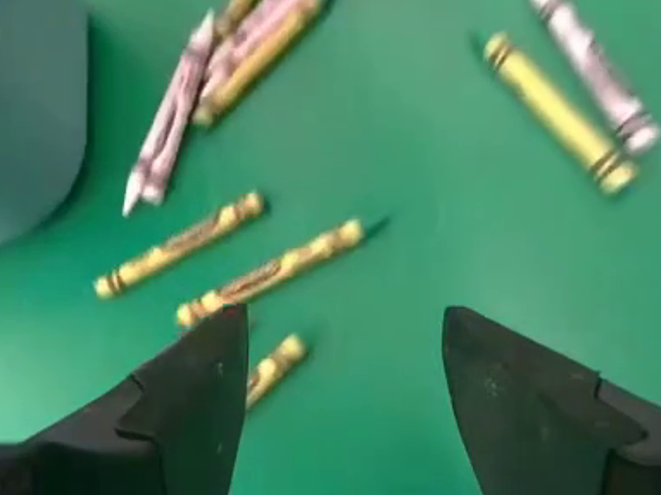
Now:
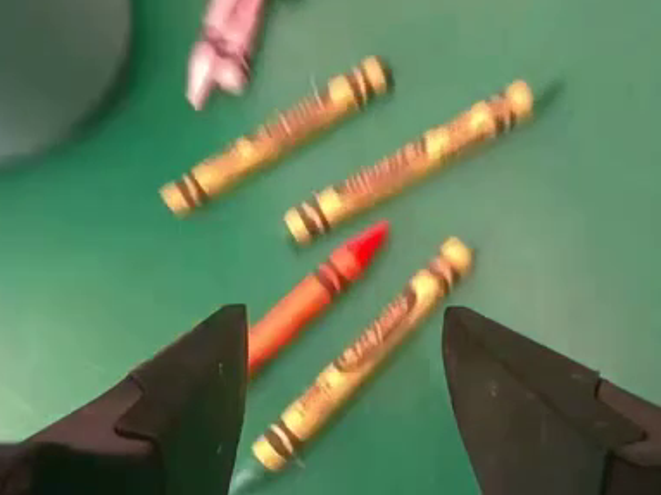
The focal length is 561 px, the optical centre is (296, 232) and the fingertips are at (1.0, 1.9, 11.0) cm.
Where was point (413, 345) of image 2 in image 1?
[263, 411]
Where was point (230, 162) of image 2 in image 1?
[145, 262]
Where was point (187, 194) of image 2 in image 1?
[112, 284]
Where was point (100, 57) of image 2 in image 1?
[57, 175]
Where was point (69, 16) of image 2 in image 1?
[33, 152]
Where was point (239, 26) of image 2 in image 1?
[164, 154]
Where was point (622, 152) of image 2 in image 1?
[420, 278]
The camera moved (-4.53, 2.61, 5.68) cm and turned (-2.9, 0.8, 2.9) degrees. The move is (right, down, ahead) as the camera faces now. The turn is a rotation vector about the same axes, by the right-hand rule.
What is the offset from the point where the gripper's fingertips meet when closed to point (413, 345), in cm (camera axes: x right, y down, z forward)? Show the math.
Match in image 1: (263, 411)
Lens distortion: small
With the camera's turn undone = (263, 411) rotated by (2.9, -0.8, -2.9) degrees = (264, 382)
Shift in x = 264 - 413 = -149 px
Pixels from centre = 264 - 296 = -32 px
Depth = (focal length * move right - pixels from centre * move ahead) / shift = (561 * (-4.53) - (-32) * 5.68) / (-149) = (-2541.33 - (-181.76)) / (-149) = -2359.57 / (-149) = 15.8 cm
Right of the camera = (x - centre x) * depth / focal length = (413 - 296) * 15.8 / 561 = 3.3 cm
Down from the camera = (y - centre y) * depth / focal length = (345 - 232) * 15.8 / 561 = 3.2 cm
Offset = (right, down, depth) - fingertips = (3.3, 3.2, 15.8) - (1.0, 1.9, 11.0) = (2.3, 1.3, 4.8) cm
Between the fingers? no
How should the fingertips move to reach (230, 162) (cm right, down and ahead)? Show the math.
Match in image 1: (145, 262)
Lens distortion: small
With the camera's turn undone = (145, 262) rotated by (2.9, -0.8, -2.9) degrees = (138, 241)
Shift in x = 138 - 230 = -92 px
Pixels from centre = 138 - 296 = -158 px
Depth = (focal length * move right - pixels from centre * move ahead) / shift = (561 * (-4.53) - (-158) * 5.68) / (-92) = (-2541.33 - (-897.44)) / (-92) = -1643.89 / (-92) = 17.9 cm
Right of the camera = (x - centre x) * depth / focal length = (230 - 296) * 17.9 / 561 = -2.1 cm
Down from the camera = (y - centre y) * depth / focal length = (162 - 232) * 17.9 / 561 = -2.2 cm
Offset = (right, down, depth) - fingertips = (-2.1, -2.2, 17.9) - (1.0, 1.9, 11.0) = (-3.1, -4.1, 6.9) cm
Between the fingers? no
